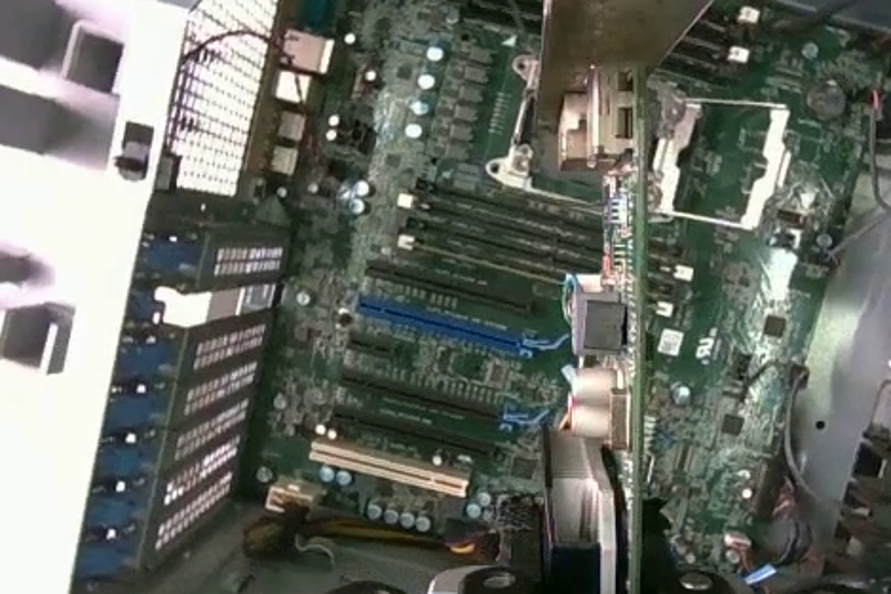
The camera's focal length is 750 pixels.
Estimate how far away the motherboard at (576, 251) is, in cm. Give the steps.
Real size ≈ 30.3 cm
Edges: (256, 188), (820, 299)
Size in the image = √((820 - 256)² + (299 - 188)²) = 575 px
Distance = focal length × real size / size in the image = 750 × 30.3 / 575 = 39.5 cm
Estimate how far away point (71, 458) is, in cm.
25.6
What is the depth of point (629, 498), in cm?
12.5
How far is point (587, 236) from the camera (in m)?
0.398
